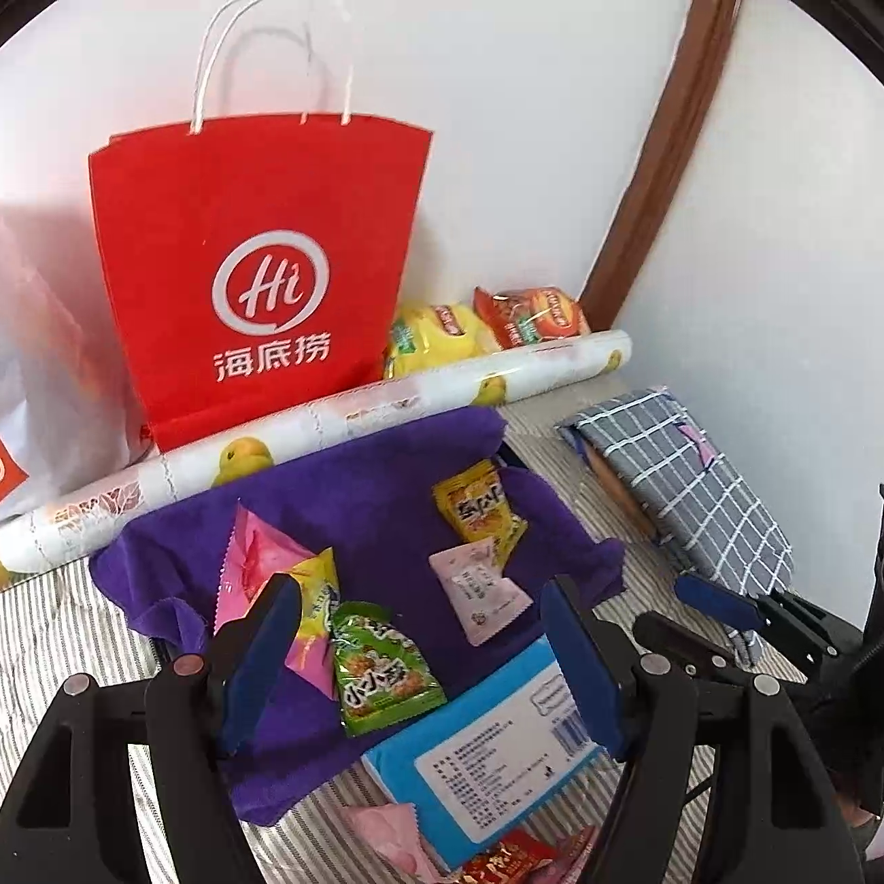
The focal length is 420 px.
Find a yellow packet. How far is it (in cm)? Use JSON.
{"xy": [479, 507], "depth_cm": 31.3}
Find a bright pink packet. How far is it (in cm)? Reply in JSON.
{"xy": [258, 557], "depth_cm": 23.1}
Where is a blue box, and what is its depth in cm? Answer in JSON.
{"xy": [476, 755], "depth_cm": 18.7}
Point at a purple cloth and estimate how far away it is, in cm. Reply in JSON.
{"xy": [360, 490], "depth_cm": 34.6}
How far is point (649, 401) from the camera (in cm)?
49.0
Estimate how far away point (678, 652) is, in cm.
14.6
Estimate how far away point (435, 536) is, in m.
0.34
